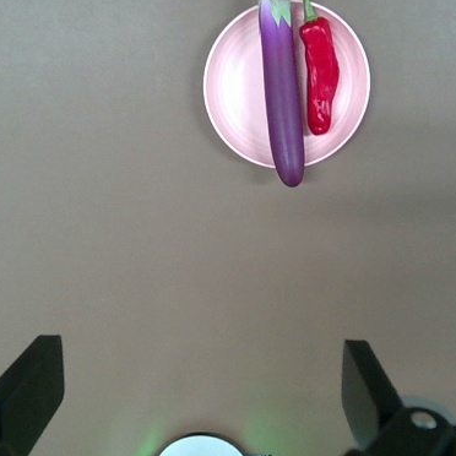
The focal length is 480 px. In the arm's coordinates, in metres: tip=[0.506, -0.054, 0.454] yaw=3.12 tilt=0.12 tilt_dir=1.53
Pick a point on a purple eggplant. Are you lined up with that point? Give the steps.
Purple eggplant: at (282, 87)
Going straight down, the gripper lands at: (225, 163)
Gap right in the image ≈ 0.067 m
Gap up in the image ≈ 0.094 m
Image right, in the arm's axes = (cos(yaw), sin(yaw)) = (cos(3.12), sin(3.12)) = (-1.000, 0.022)
Image up, in the arm's axes = (-sin(yaw), cos(yaw)) = (-0.022, -1.000)
Move = gap right * image right + gap up * image up = 0.067 * (-1.000, 0.022) + 0.094 * (-0.022, -1.000) = (-0.069, -0.093) m
New position = tip + move = (0.506, -0.054) + (-0.069, -0.093) = (0.437, -0.147) m
Length of the move = sqrt((-0.069)^2 + (-0.093)^2) = 0.116 m
Lined up (within 0.02 m)? 0.116 >= 0.02, so no
